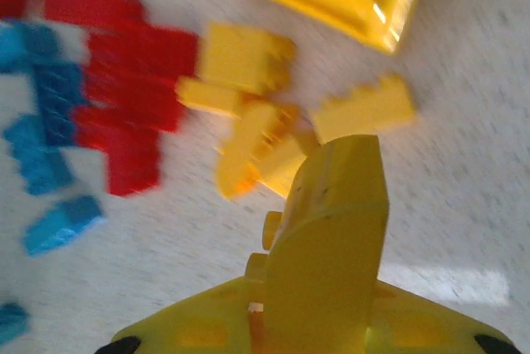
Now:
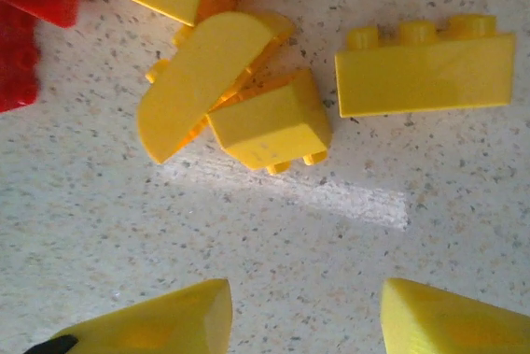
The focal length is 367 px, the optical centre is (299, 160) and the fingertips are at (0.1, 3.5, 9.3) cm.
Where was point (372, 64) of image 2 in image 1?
[336, 116]
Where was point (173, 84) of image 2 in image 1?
[234, 153]
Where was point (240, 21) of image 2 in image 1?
[262, 110]
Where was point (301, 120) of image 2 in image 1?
[302, 153]
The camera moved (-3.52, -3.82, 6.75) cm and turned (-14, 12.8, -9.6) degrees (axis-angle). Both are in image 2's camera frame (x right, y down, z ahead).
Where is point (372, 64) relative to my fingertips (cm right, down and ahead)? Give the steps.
In image 1: (336, 116)
Lens distortion: small
With the camera's turn undone = (336, 116) rotated by (14, -12.8, 9.6) degrees = (269, 21)
Parallax in x = 269 - 372 = -103 px
Pixels from centre = 269 - 299 = -30 px
Depth = (focal length × move right - pixels from centre × move ahead) / parallax = (367 × (-3.52) - (-30) × 6.75) / (-103) = (-1291.84 - (-202.5)) / (-103) = -1089.34 / (-103) = 10.6 cm
Right of the camera = (x - centre x) × depth / focal length = (372 - 299) × 10.6 / 367 = 2.1 cm
Down from the camera = (y - centre y) × depth / focal length = (64 - 160) × 10.6 / 367 = -2.8 cm
Offset = (right, down, depth) - fingertips = (2.1, -2.8, 10.6) - (0.1, 3.5, 9.3) = (2.0, -6.3, 1.3) cm
Between the fingers? no
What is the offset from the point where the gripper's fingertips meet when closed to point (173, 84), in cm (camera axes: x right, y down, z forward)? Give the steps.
In image 1: (234, 153)
Lens distortion: small
With the camera's turn undone = (234, 153) rotated by (14, -12.8, 9.6) degrees = (150, 38)
Parallax in y = 38 - 84 = -46 px
Pixels from centre = 38 - 160 = -122 px
Depth = (focal length × move down - pixels from centre × move ahead) / parallax = (367 × (-3.82) - (-122) × 6.75) / (-46) = (-1401.94 - (-823.5)) / (-46) = -578.44 / (-46) = 12.6 cm
Right of the camera = (x - centre x) × depth / focal length = (173 - 299) × 12.6 / 367 = -4.3 cm
Down from the camera = (y - centre y) × depth / focal length = (84 - 160) × 12.6 / 367 = -2.6 cm
Offset = (right, down, depth) - fingertips = (-4.3, -2.6, 12.6) - (0.1, 3.5, 9.3) = (-4.4, -6.1, 3.3) cm
Between the fingers? no
